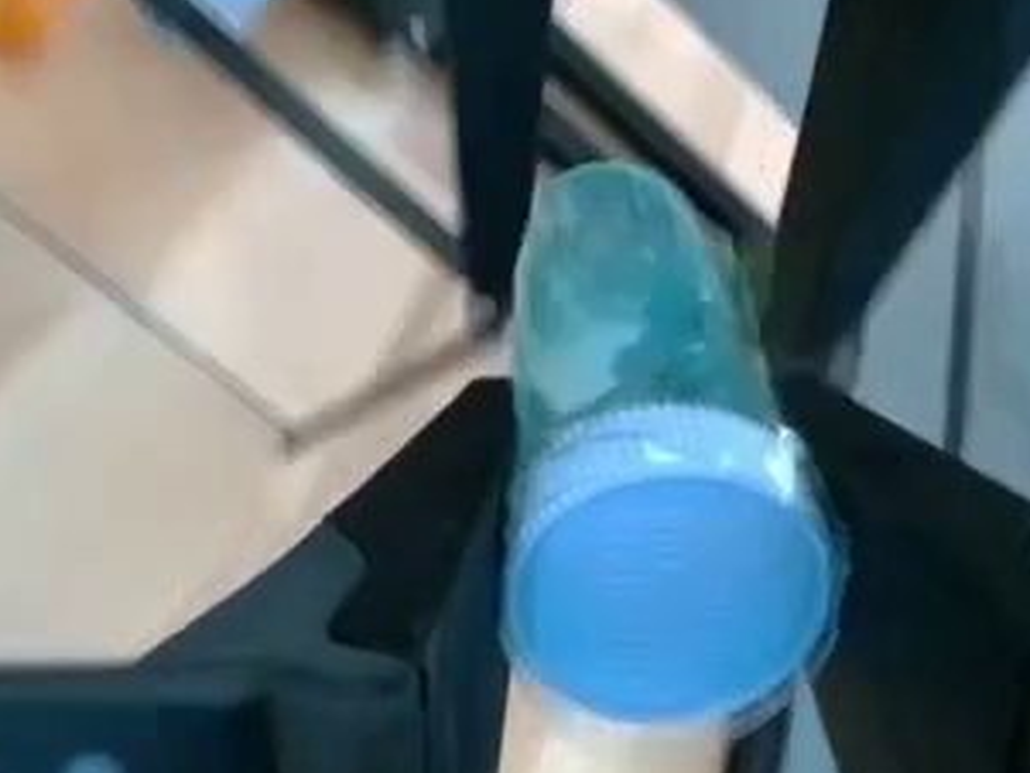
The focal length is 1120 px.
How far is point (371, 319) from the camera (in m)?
0.488
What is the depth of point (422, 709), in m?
0.062
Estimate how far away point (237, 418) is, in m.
0.382
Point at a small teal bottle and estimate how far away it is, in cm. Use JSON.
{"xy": [672, 572], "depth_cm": 8.5}
